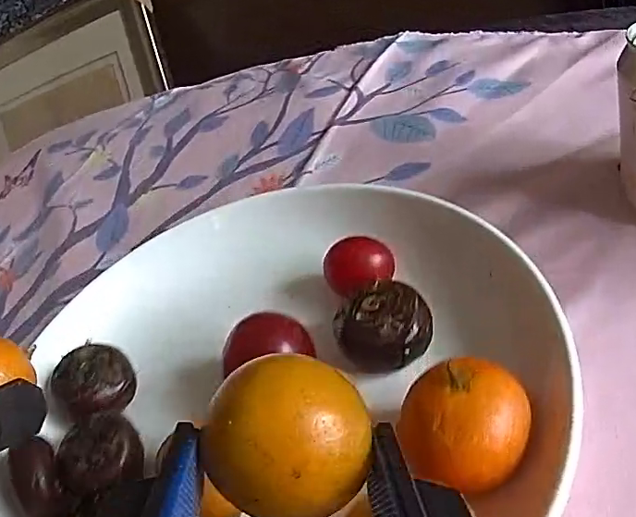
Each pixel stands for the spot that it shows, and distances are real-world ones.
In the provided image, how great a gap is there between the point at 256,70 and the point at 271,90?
7.8 cm

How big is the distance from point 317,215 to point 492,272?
0.10 m

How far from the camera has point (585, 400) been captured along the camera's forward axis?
0.646ft

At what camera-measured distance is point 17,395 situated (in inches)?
6.03

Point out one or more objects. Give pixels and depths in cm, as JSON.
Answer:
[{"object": "yellow-orange fruit", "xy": [288, 438], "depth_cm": 10.2}, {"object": "plate", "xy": [478, 258], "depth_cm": 23.8}]

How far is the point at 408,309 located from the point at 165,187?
0.870 ft

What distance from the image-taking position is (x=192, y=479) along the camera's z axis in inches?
4.14

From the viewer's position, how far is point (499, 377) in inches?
6.74

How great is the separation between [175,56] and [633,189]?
1.07 m

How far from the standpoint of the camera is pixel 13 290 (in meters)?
0.40

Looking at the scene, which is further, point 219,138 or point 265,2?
point 265,2

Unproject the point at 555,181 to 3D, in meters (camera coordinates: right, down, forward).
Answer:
(0.131, -0.044, 0.294)

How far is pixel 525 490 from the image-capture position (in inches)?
6.20

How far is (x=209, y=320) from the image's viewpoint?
11.29 inches

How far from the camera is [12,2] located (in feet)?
3.97

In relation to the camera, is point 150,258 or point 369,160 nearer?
point 150,258

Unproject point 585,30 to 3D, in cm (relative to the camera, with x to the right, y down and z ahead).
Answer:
(22.7, -19.5, 41.8)

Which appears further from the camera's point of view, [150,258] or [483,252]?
[150,258]
